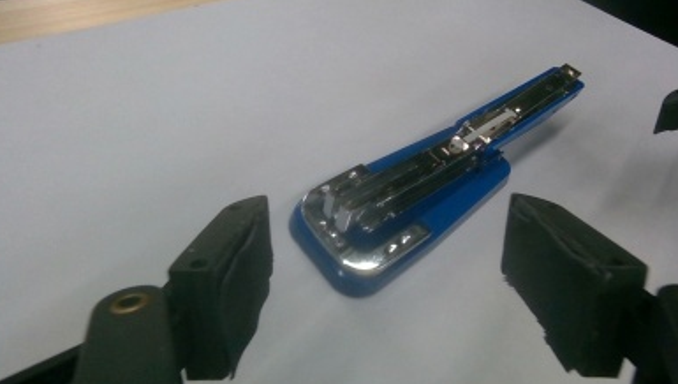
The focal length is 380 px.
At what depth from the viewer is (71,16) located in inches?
12.06

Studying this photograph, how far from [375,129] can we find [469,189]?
7.1 cm

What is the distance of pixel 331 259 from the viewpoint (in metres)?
0.17

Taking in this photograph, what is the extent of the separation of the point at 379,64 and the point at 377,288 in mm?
185

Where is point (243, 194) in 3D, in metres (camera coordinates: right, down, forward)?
(-0.049, 0.001, 0.200)

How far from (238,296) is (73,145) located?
0.18 m

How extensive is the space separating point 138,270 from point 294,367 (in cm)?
7.9

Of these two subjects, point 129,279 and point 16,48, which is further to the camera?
point 16,48

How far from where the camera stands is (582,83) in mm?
251

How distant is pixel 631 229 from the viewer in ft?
0.73

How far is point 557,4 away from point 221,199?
0.43 metres

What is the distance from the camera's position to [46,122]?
0.689ft

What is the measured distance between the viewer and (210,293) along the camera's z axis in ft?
0.22

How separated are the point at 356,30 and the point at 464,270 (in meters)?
0.22

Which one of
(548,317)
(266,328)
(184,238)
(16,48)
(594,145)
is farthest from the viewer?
(594,145)

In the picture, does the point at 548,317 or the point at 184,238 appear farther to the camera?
the point at 184,238

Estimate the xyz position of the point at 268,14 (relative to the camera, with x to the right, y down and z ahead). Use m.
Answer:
(-0.057, -0.143, 0.312)

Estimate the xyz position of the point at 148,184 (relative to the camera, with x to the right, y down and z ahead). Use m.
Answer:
(-0.096, -0.004, 0.195)

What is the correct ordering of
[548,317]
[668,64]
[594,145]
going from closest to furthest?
[548,317], [594,145], [668,64]

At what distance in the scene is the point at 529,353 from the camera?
16.8 cm

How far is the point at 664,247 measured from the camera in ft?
0.72

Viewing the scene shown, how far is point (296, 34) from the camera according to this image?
0.989 ft

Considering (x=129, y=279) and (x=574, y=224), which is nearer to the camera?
(x=574, y=224)
